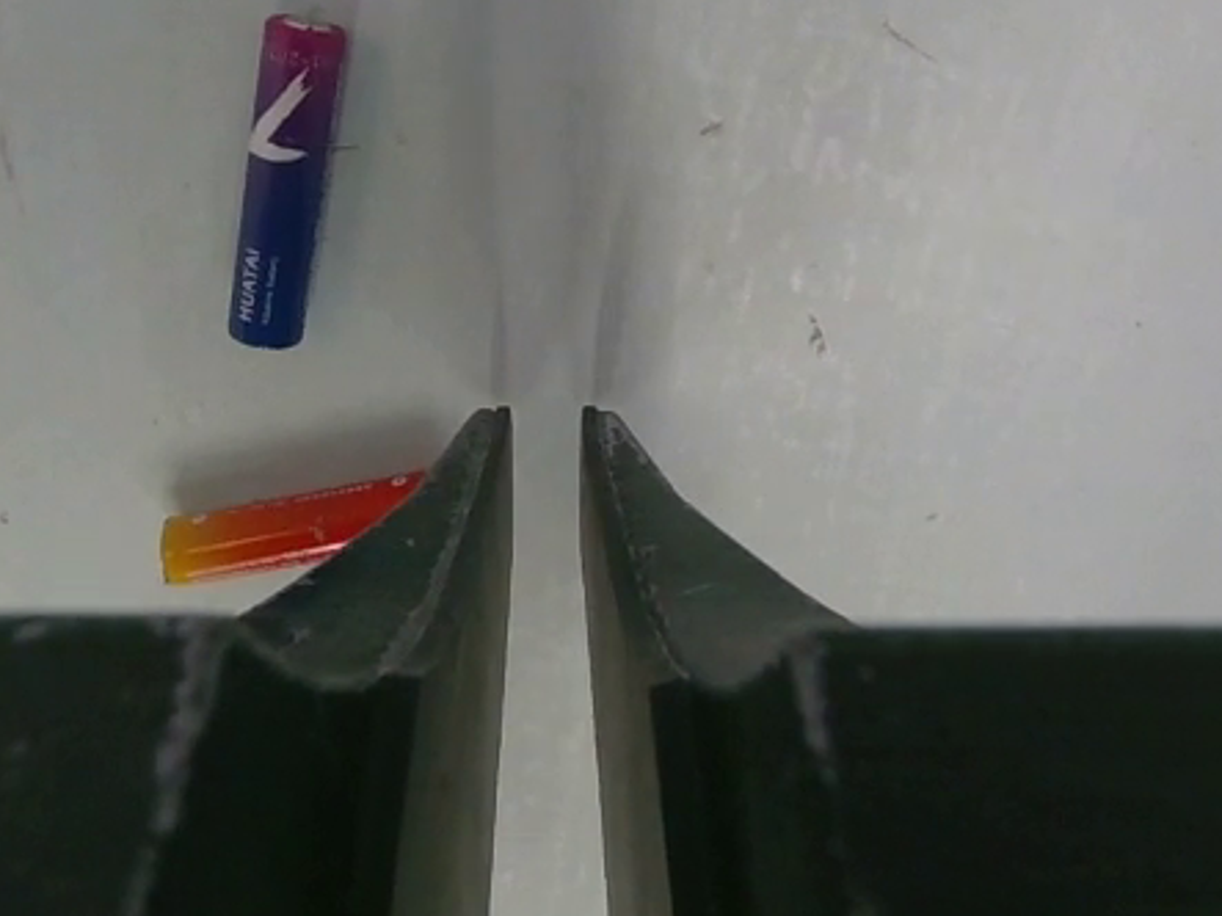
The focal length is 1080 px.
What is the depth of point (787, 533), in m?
0.163
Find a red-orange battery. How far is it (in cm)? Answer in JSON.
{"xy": [299, 528], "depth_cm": 15.6}
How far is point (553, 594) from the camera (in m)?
0.168
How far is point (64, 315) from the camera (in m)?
0.153
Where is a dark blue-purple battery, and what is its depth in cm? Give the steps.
Position in the image: (304, 51)
Edge pixels: (265, 345), (308, 19)
Apparent size = sqrt((308 - 265)^2 + (345 - 19)^2) = 329 px
Physical size ≈ 4.3 cm
Distance from the camera = focal length * physical size / apparent size = 1080 * 4.3 / 329 = 14.1 cm
